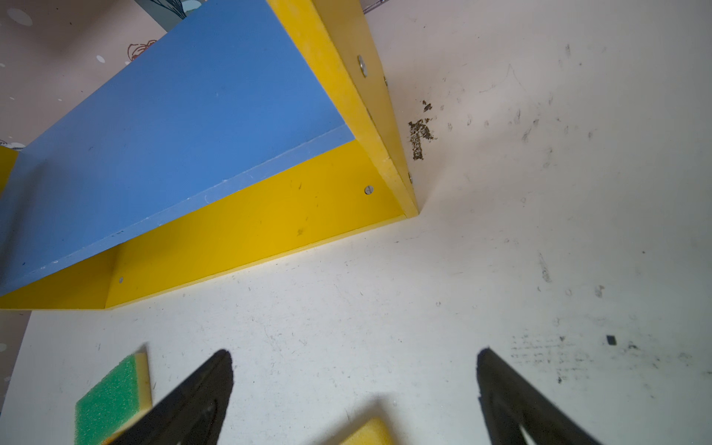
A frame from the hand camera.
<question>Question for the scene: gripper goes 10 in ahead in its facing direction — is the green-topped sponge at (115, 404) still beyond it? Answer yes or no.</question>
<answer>No.</answer>
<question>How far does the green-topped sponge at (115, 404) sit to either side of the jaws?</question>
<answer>Looks like 11.7 in to the left.</answer>
